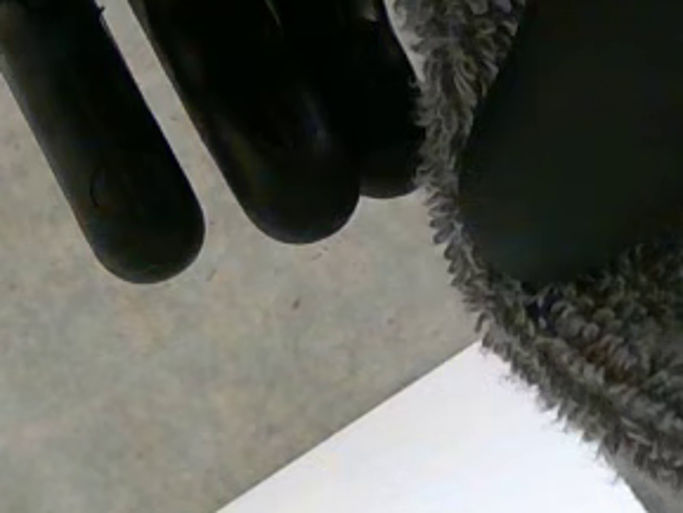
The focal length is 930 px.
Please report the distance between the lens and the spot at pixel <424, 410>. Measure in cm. 64.9 centimeters
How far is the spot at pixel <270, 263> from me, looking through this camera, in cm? 68.4 centimeters
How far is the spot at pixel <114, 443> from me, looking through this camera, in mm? 685 millimeters
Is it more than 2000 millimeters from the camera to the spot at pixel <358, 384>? no
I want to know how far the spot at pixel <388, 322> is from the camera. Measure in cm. 70.2 centimeters
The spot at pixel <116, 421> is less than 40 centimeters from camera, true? no
